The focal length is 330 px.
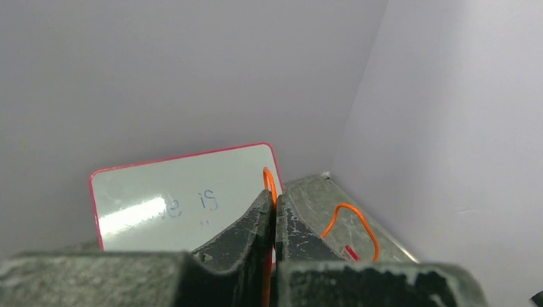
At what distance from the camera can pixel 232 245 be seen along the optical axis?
8.5 cm

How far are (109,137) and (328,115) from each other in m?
0.624

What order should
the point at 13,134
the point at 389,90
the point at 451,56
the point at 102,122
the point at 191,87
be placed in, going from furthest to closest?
the point at 389,90 → the point at 451,56 → the point at 191,87 → the point at 102,122 → the point at 13,134

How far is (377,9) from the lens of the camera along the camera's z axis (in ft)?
2.917

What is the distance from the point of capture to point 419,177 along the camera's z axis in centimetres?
91.6

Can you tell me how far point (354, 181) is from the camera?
112.8 centimetres

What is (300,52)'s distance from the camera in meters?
0.834

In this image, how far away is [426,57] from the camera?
2.734 ft

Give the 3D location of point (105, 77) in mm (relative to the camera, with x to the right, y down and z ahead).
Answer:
(-306, -141, 623)

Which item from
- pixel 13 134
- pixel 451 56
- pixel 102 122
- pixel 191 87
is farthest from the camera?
pixel 451 56

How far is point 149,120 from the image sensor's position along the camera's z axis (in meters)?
0.720

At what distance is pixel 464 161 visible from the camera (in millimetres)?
801

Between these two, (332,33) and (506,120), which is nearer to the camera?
(506,120)

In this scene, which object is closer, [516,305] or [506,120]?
[506,120]

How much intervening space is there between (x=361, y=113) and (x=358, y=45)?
0.729 ft

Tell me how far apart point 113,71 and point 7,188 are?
0.298 meters

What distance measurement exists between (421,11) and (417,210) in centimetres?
54.7

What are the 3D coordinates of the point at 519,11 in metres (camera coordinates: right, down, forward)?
(0.516, -0.297, 0.650)

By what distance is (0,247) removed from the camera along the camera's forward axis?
0.694 m

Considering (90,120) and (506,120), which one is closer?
(90,120)

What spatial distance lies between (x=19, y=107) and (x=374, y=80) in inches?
33.73

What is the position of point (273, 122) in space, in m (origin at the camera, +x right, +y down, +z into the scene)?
(0.006, -0.086, 0.923)

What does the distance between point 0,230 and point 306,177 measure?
0.821 metres
